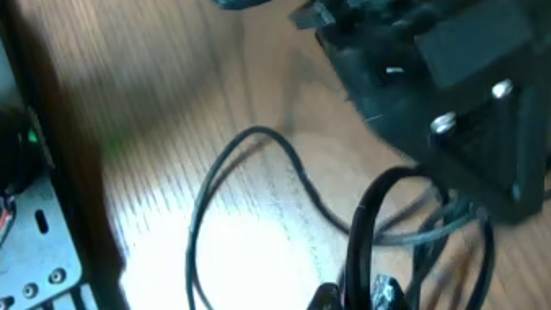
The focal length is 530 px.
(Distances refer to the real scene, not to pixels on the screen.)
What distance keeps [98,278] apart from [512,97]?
0.282 metres

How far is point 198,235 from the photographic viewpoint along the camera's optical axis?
1.138ft

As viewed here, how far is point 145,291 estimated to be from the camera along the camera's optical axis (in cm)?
35.0

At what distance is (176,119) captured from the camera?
363 mm

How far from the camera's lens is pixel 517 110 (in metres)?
0.162

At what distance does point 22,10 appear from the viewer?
16.19 inches

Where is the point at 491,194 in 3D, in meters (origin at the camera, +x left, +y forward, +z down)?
(-0.079, 0.184, 0.015)

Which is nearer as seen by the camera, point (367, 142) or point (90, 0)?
point (367, 142)

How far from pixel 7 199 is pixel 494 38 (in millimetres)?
313

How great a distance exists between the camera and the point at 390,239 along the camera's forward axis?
31.2 centimetres

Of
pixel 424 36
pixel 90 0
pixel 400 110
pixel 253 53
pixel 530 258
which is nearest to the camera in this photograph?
pixel 424 36

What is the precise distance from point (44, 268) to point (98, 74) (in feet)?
0.439

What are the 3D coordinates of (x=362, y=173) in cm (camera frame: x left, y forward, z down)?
(-5.5, 32.4, 1.2)

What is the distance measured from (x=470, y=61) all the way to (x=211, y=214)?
0.783ft

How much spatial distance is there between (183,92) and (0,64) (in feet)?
0.394

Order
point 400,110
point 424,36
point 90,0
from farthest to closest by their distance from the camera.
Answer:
point 90,0, point 400,110, point 424,36

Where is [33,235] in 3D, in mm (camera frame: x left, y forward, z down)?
(145, 343, 49)

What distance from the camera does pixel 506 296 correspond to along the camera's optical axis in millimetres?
290

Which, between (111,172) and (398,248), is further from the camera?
(111,172)

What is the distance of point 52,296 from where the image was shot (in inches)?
13.24

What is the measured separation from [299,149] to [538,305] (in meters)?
0.169

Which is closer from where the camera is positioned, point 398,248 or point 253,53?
point 398,248

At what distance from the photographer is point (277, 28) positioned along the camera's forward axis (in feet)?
1.160
